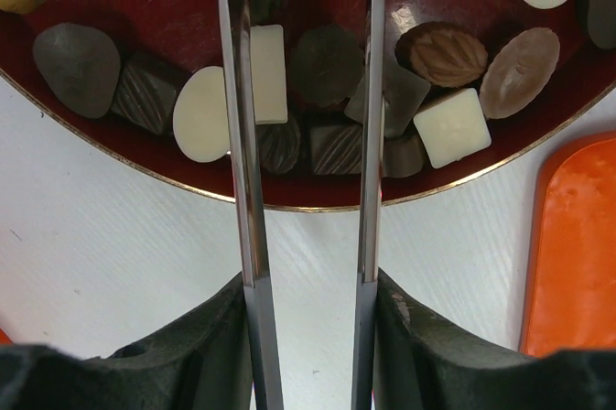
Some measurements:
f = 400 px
Along the line the hand is pointing, how far ahead of the fingertips does the chocolate @ (517, 77) lie? Answer in millimeters. Roughly is fine. Reply in plain English.
63 millimetres forward.
Along the line the hand is pointing, how far ahead of the fingertips does the red plate @ (164, 26) lie? Answer in millimeters. Roughly is fine. Reply in plain English.
82 millimetres forward.
hmm, the red plate @ (164, 26)... left of my hand or right? Reply in plain English.
Left, I think.
Should the TCP slide left or right to align with the chocolate @ (517, 77)? Reply in plain English.
Right, no doubt.
